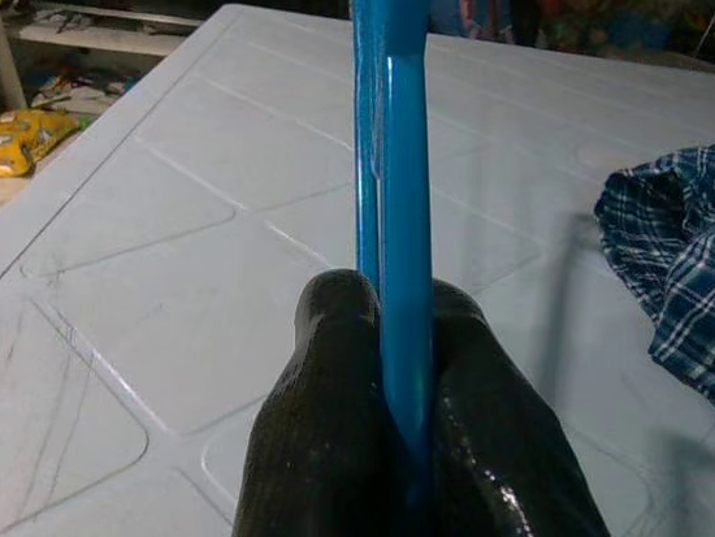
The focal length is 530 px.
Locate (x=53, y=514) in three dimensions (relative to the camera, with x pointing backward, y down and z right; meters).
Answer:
(-0.141, 0.066, -0.082)

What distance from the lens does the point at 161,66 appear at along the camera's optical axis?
18.10 inches

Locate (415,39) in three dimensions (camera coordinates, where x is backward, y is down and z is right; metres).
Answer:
(-0.073, -0.032, 0.008)

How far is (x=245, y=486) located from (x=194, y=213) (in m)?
0.232

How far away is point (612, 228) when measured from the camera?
0.271 m

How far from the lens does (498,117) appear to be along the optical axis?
0.461 metres

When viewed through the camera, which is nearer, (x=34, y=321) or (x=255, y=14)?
(x=34, y=321)

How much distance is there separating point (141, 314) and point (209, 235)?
63 millimetres

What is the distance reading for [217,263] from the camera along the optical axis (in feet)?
0.796

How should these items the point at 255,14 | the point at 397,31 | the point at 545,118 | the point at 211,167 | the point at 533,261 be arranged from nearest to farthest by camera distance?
the point at 397,31 < the point at 533,261 < the point at 211,167 < the point at 545,118 < the point at 255,14

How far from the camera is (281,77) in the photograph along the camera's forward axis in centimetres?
47.2

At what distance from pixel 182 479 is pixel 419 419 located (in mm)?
116

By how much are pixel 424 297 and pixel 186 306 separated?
0.555 feet

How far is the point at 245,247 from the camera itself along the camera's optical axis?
255 mm

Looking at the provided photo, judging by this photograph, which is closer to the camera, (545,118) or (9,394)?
(9,394)

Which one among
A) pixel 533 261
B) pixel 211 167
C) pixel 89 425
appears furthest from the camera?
pixel 211 167

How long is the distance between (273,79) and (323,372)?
1.459ft

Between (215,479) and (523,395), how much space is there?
0.398 feet

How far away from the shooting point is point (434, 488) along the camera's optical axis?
63 millimetres

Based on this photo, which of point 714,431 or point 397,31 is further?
point 714,431

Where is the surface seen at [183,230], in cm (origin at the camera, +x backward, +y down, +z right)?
(-25.9, -1.9, -8.5)

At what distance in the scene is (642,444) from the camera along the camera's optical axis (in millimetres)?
189

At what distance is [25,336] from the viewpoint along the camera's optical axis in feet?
0.623
